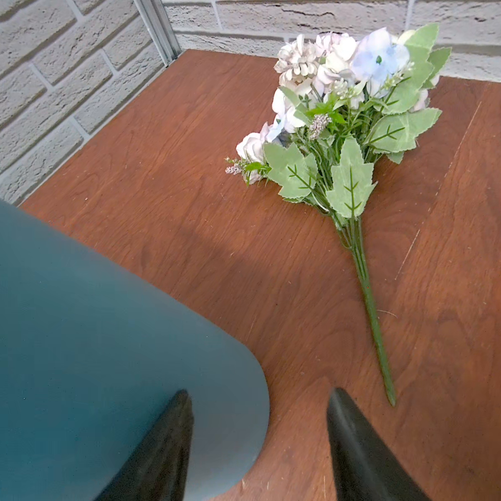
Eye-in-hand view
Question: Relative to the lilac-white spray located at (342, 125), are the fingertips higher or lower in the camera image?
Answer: lower

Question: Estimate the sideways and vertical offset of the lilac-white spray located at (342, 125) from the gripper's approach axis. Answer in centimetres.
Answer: 7.1 cm to the right, 6.5 cm up

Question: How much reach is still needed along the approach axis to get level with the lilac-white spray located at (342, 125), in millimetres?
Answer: 210 mm

